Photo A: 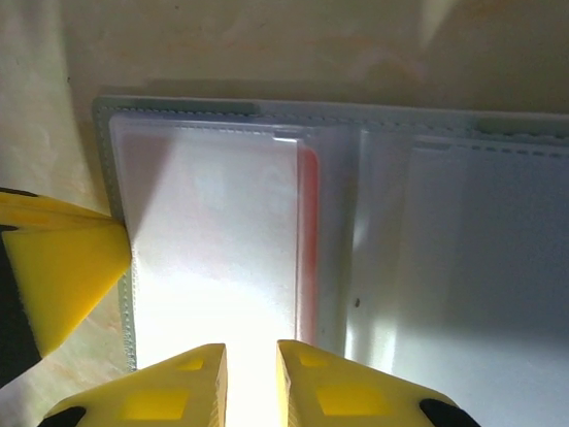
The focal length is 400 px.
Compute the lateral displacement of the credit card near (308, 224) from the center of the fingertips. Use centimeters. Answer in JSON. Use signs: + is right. {"right_cm": 1.2}
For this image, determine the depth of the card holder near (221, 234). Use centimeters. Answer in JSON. {"value_cm": 9.9}
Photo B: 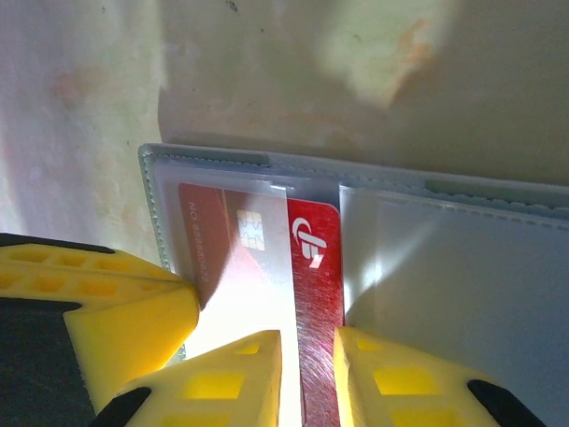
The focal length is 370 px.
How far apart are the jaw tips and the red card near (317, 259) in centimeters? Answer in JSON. {"value_cm": 2.3}
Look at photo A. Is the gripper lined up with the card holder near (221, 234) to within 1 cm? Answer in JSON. {"value": false}
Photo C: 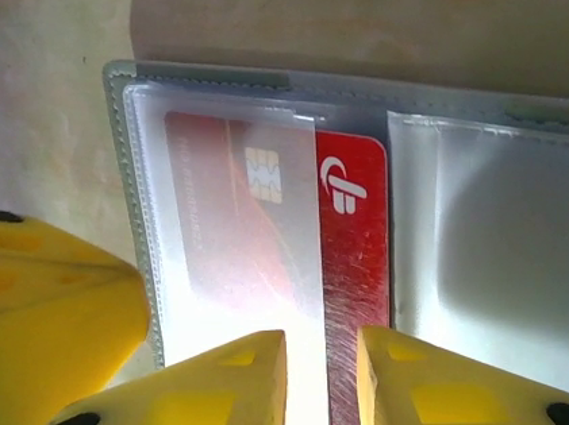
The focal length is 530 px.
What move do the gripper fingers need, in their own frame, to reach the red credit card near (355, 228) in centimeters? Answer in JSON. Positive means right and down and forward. {"right_cm": 0.7, "down_cm": -1.6, "forward_cm": 1.5}
